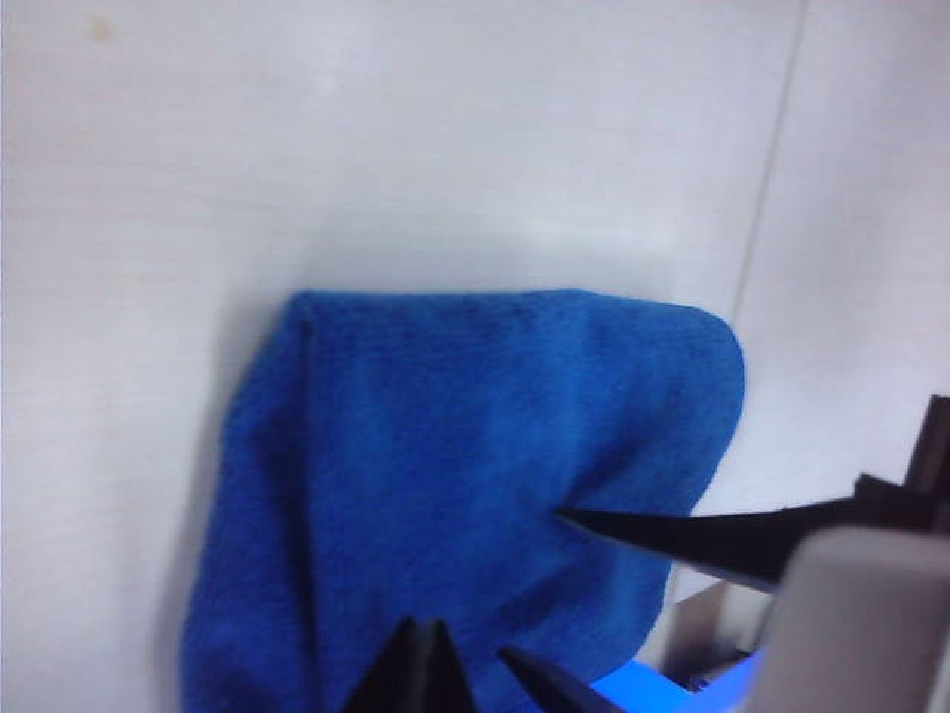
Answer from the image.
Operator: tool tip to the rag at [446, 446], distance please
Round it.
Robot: 8 cm
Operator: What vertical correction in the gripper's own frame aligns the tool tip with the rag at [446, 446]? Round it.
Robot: down 2 cm
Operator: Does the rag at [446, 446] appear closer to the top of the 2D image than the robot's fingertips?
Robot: yes
